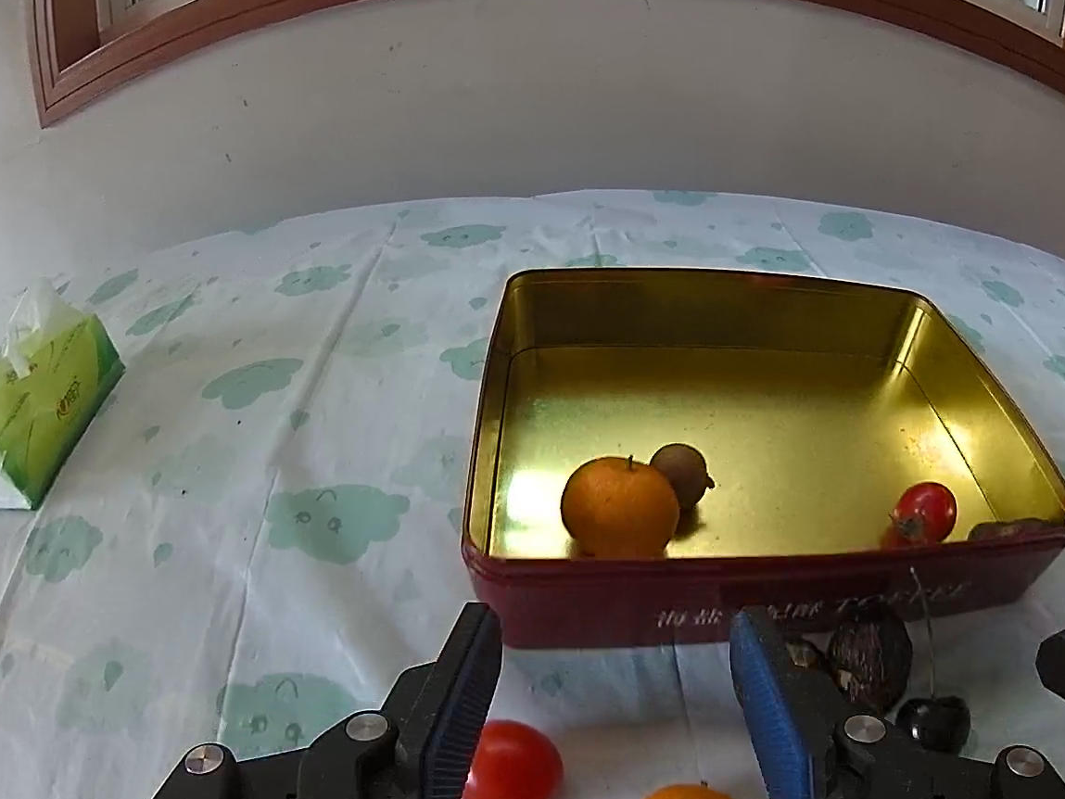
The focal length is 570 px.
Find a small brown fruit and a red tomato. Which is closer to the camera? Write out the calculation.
Small brown fruit: at (684, 466), depth ≈ 21.8 cm
Red tomato: at (514, 776), depth ≈ 13.7 cm
Compare the depths: 13.7 < 21.8
Closer to the camera: red tomato
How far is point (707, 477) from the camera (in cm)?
22.4
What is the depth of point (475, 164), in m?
0.56
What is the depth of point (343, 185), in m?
0.55
